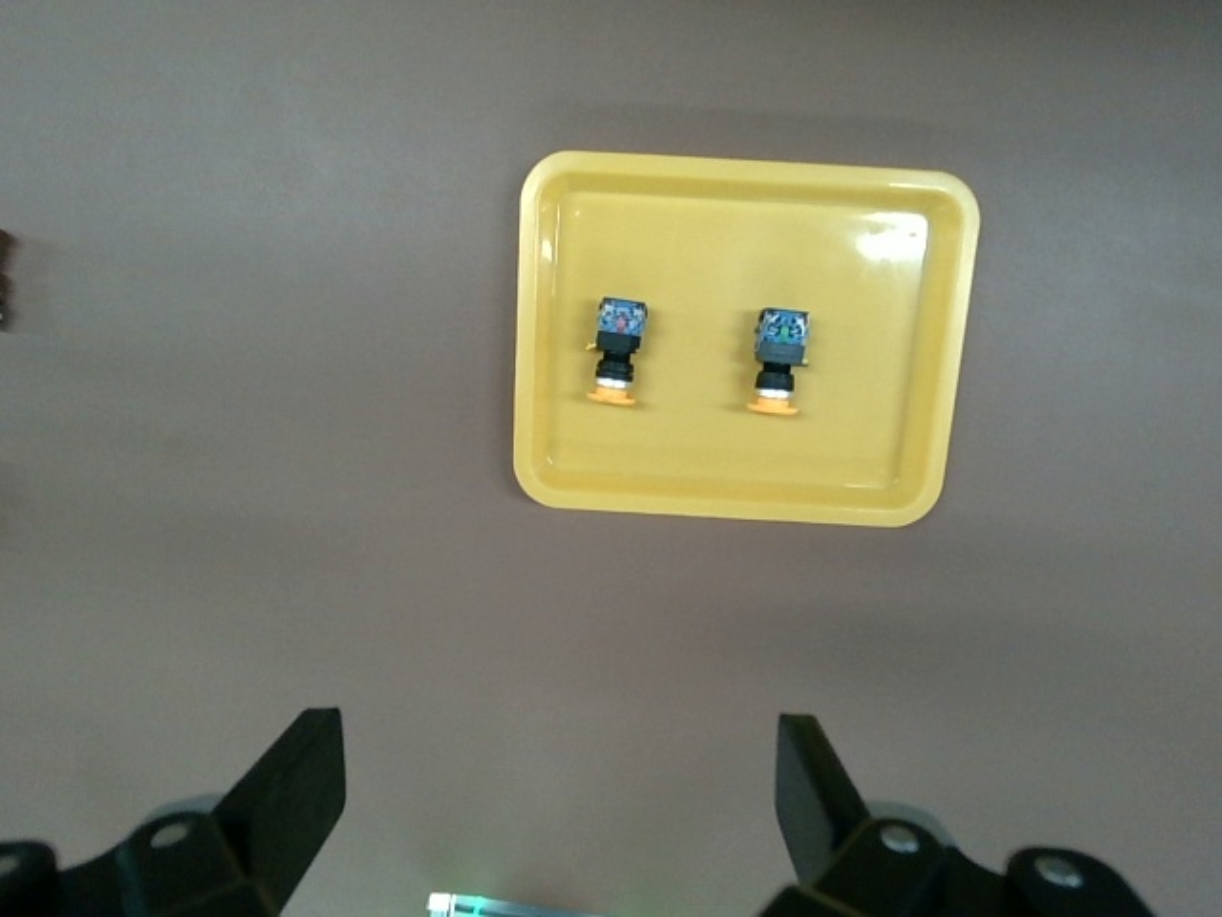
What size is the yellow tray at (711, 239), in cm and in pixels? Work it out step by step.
Physical span ≈ 33.0 cm
Edges: (518, 327), (960, 351)
Span in pixels = sqrt((960 - 518)^2 + (351 - 327)^2) = 443 px
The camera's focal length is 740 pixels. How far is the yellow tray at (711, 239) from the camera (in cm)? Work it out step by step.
Depth = focal length * physical span / span in pixels = 740 * 33.0 / 443 = 55.1 cm
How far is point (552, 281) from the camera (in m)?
0.570
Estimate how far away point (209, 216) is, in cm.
56.9
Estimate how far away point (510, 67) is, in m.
0.542
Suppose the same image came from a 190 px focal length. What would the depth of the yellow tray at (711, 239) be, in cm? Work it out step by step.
Depth = focal length * physical span / span in pixels = 190 * 33.0 / 443 = 14.2 cm
